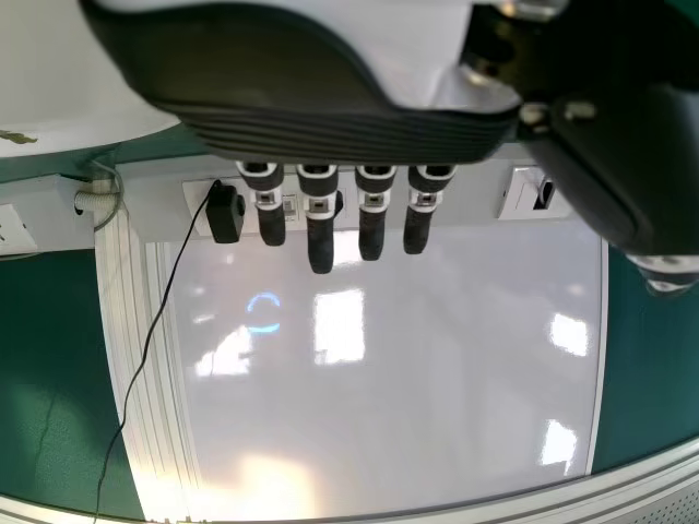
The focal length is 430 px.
Prompt: point [52, 501] vs point [656, 428], which is further away
Tell me briefly.
Response: Between point [52, 501] and point [656, 428], the object deeper in the scene is point [656, 428].

Prompt: point [303, 298] vs point [670, 455], which is further away
Tell me briefly.
Response: Between point [303, 298] and point [670, 455], the object deeper in the scene is point [670, 455].

Prompt: How far is point [217, 503] from me, looking through this camera? Tell me briefly.
Response: In camera coordinates, point [217, 503] has a depth of 53.3 cm.

Prompt: Estimate how far from the lens point [102, 253] is. Tell me briefly.
Response: Measured from the camera, point [102, 253] is 48.7 cm away.

Prompt: what depth is point [462, 378] at
Tell me briefly.
Response: Point [462, 378] has a depth from the camera of 54.7 cm.

